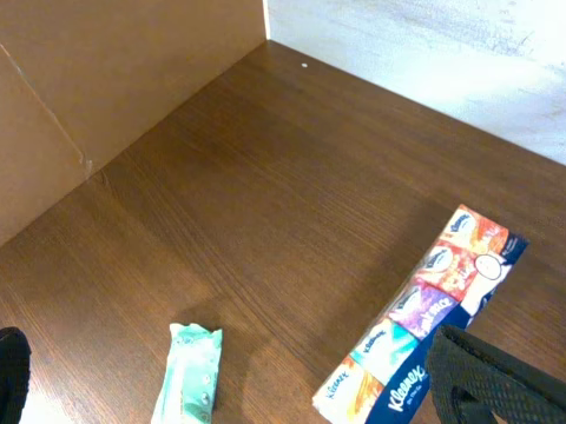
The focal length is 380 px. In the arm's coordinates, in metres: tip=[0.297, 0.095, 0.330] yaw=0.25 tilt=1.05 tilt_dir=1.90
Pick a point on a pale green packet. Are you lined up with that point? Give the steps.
Pale green packet: at (189, 388)
Spot straight below the gripper: below the image
Offset right in the image ~ -0.098 m
Offset up in the image ~ 0.041 m
Image right, in the arm's axes = (cos(yaw), sin(yaw)) = (cos(0.25), sin(0.25)) = (0.969, 0.247)
Image up, in the arm's axes = (-sin(yaw), cos(yaw)) = (-0.247, 0.969)
Move = offset right * image right + offset up * image up = -0.098 * (0.969, 0.247) + 0.041 * (-0.247, 0.969) = (-0.105, 0.016) m
Target = tip + move = (0.297, 0.095) + (-0.105, 0.016) = (0.192, 0.111) m
Length of the move = sqrt((-0.105)**2 + 0.016**2) = 0.106 m
Lined up (within 0.02 m)? 0.106 >= 0.02, so no
